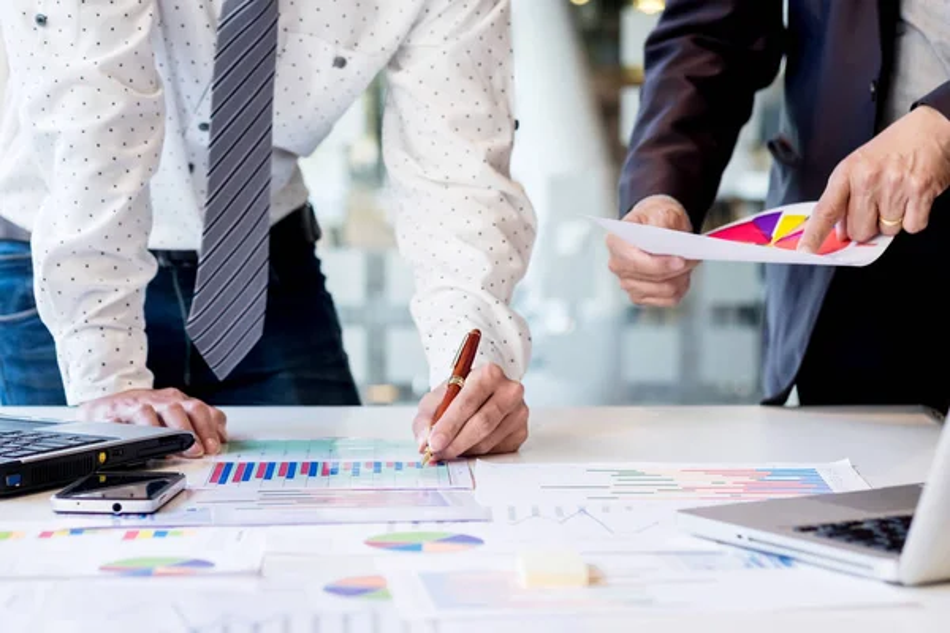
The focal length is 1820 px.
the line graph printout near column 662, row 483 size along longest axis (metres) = 0.30
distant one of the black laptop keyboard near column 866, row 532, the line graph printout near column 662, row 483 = line graph printout
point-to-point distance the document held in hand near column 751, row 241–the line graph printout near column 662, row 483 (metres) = 0.33
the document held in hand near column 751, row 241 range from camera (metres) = 1.65
